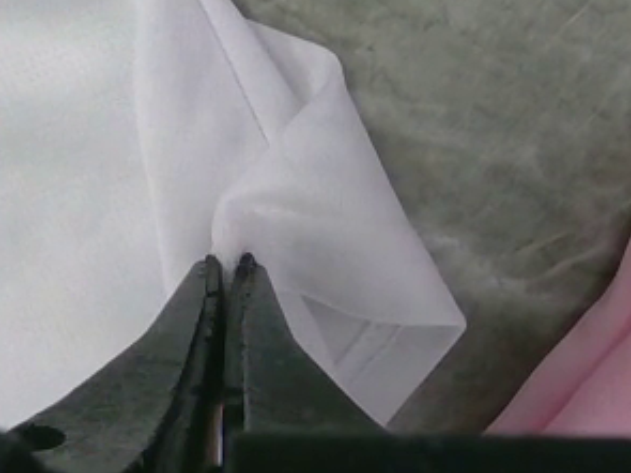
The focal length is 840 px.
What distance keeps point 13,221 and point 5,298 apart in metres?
0.017

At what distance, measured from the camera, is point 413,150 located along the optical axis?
0.550 feet

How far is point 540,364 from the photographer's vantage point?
17.9cm

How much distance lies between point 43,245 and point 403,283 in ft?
0.233

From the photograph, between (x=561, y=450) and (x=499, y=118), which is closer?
(x=561, y=450)

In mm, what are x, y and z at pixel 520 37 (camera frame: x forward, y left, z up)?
(162, -39, 38)

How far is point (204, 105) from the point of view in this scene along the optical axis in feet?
0.492

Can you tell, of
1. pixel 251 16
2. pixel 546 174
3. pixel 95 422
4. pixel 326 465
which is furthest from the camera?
pixel 546 174

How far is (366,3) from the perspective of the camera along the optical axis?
0.155m

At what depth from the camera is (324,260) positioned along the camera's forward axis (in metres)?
0.161

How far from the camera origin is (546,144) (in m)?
0.171

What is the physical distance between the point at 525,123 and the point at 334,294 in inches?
2.00

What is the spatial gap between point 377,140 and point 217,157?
0.033m

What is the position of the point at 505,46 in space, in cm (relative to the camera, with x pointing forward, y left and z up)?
(16.3, -3.6, 3.7)

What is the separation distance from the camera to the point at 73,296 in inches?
6.55

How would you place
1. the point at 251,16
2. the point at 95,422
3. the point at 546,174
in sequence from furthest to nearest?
the point at 546,174, the point at 251,16, the point at 95,422

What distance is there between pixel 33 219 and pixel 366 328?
70 mm

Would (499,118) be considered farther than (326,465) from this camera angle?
Yes

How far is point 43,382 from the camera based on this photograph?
17.3 centimetres

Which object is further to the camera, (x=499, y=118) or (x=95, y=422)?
(x=499, y=118)

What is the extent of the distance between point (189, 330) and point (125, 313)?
6.5 centimetres

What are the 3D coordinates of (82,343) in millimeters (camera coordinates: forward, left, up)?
(171, 48, -22)

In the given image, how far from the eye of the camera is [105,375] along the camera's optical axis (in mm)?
94
